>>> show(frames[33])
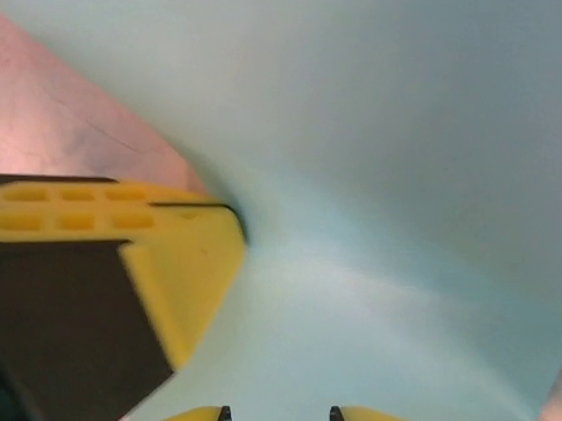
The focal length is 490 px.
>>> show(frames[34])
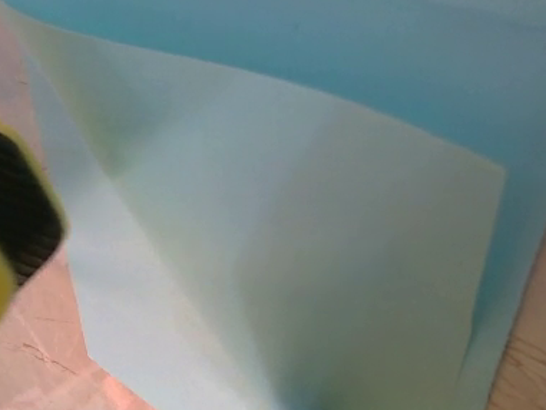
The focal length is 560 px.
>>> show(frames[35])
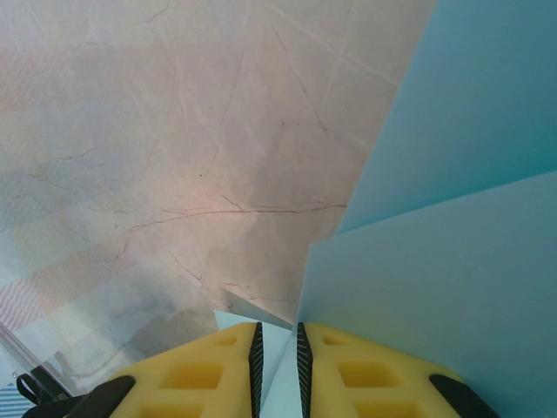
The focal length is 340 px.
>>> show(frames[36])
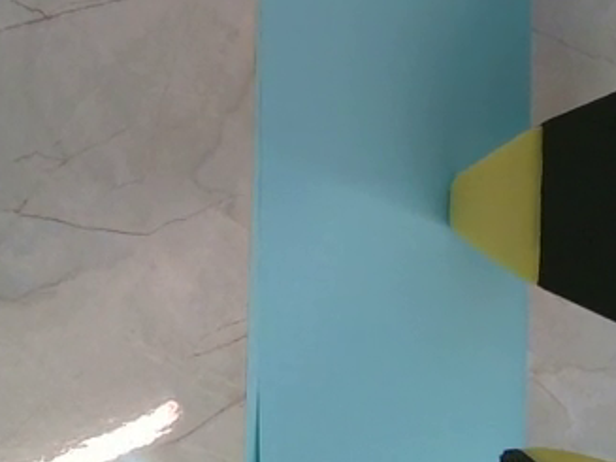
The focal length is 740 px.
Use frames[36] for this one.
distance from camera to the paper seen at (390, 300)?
219 mm

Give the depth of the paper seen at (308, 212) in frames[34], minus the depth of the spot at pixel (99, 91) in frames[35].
-40 mm

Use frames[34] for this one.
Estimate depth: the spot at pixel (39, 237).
65 mm

